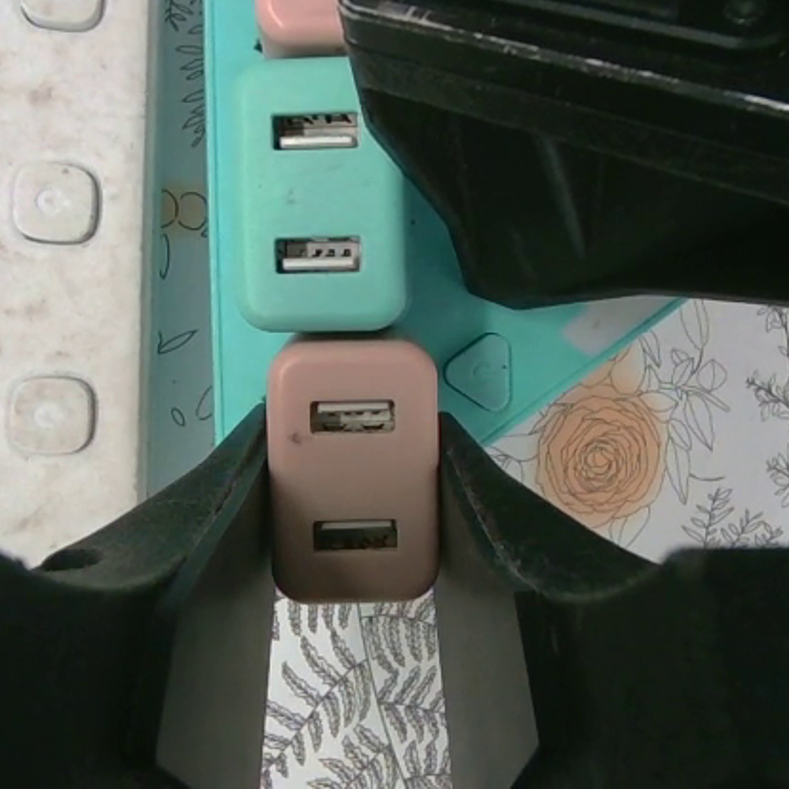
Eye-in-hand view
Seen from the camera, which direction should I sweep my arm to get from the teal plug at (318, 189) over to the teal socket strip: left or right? right
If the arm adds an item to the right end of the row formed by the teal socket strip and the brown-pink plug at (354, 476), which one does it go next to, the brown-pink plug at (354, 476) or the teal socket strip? the teal socket strip
